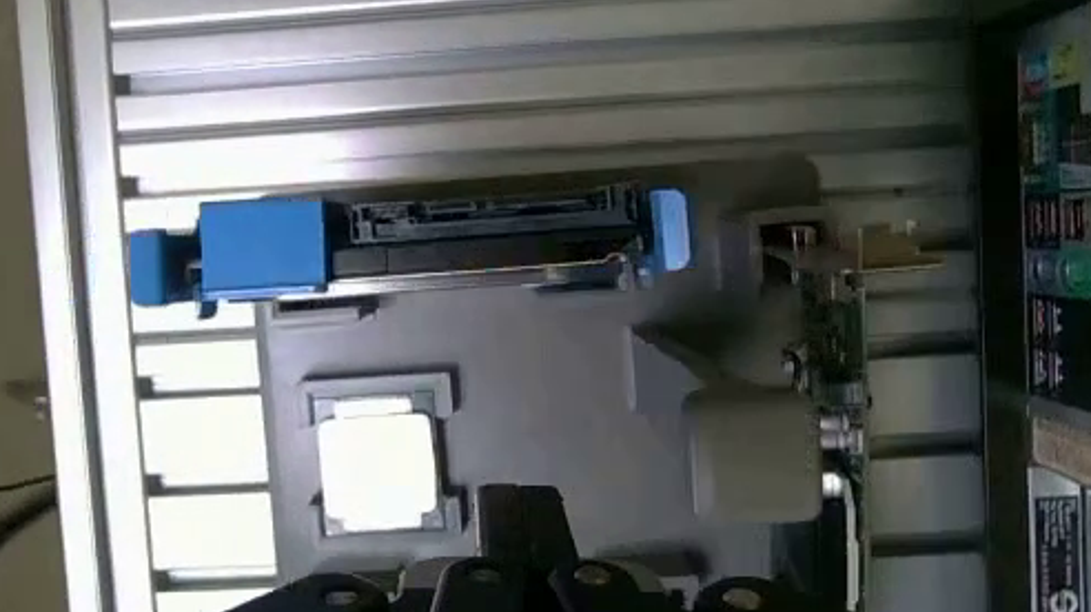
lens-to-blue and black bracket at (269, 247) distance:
177 mm
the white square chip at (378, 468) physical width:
42 mm
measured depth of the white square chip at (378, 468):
320 mm
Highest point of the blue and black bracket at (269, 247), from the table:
165 mm
